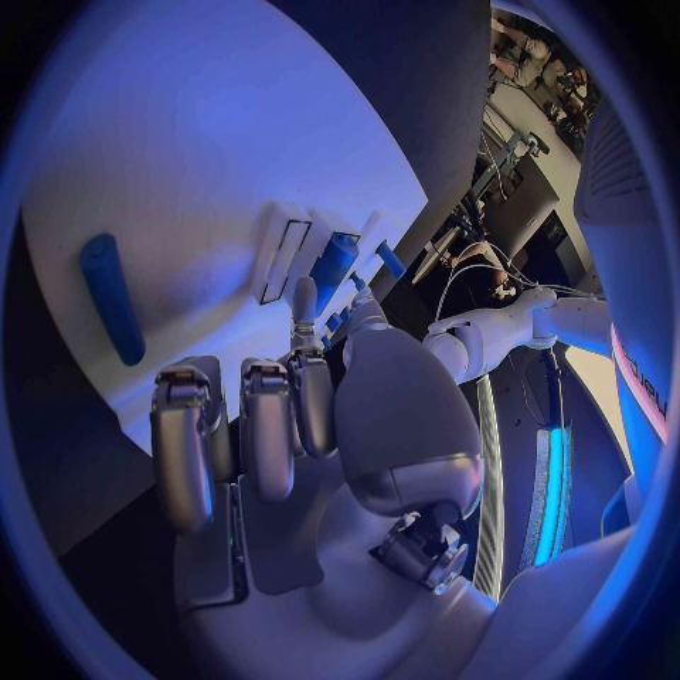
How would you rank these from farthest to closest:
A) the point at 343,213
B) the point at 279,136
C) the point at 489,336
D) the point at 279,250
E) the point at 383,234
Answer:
the point at 489,336 > the point at 383,234 > the point at 343,213 > the point at 279,250 > the point at 279,136

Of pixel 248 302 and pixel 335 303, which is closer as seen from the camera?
pixel 248 302

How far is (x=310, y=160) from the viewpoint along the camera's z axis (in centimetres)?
8.4

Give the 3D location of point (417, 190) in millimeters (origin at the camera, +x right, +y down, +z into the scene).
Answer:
(105, -152, 203)

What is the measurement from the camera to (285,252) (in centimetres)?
10.7

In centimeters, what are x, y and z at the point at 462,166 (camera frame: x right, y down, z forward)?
(25.3, -27.3, 26.9)

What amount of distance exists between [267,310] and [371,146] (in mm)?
132

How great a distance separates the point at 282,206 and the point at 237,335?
3.77 inches

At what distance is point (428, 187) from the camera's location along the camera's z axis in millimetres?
234

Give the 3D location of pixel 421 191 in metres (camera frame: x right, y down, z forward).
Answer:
(0.119, -0.161, 0.217)

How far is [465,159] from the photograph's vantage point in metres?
0.251

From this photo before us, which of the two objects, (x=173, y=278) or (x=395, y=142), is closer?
(x=173, y=278)

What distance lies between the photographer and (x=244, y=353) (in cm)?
17.9

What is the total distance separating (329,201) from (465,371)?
34.1 centimetres

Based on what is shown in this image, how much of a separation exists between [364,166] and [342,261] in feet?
0.196

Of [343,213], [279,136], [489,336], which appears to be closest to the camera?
[279,136]

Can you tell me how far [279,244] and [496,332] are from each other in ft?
1.357

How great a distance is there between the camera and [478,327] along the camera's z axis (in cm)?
31.0

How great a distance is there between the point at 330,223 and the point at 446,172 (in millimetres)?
279

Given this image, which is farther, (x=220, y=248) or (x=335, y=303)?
(x=335, y=303)

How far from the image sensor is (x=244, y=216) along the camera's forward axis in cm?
8.1

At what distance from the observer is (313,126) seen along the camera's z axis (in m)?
0.070

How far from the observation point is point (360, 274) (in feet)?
0.848
